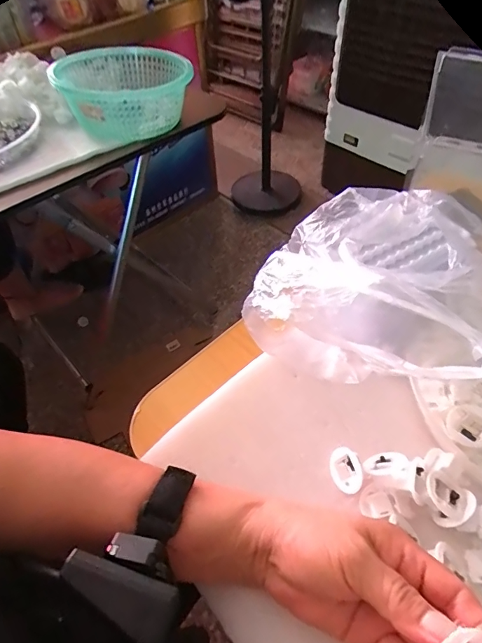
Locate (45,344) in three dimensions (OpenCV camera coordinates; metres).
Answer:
(-0.630, 0.073, 1.298)

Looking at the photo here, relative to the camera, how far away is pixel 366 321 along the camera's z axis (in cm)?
31.8

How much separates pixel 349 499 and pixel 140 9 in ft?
4.476

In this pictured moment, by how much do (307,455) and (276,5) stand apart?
2.043 m

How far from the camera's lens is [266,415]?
35.1 cm

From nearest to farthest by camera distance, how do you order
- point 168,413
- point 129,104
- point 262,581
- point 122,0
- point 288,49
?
point 262,581, point 168,413, point 129,104, point 122,0, point 288,49

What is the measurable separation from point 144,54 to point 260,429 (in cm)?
78.9

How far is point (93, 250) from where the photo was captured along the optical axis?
1.502 metres

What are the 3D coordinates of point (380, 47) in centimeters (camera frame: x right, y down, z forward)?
(41.0, -80.4, 117.9)

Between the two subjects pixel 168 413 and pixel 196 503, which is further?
pixel 168 413

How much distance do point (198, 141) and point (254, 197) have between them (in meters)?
0.401

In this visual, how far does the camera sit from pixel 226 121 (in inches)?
71.09

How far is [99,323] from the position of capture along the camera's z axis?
1.365m

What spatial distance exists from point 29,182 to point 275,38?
162.3 cm

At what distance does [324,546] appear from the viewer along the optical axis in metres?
0.234

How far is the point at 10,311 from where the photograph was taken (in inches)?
46.42

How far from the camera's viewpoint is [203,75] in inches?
54.53

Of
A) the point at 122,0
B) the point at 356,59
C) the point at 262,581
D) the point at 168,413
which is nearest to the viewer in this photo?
the point at 262,581

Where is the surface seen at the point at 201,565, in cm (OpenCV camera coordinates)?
(-2.6, 16.0, 26.3)

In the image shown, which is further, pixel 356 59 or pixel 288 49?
pixel 288 49

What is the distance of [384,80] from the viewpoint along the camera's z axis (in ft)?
4.126

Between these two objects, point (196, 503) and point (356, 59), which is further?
point (356, 59)

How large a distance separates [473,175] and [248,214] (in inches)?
48.47
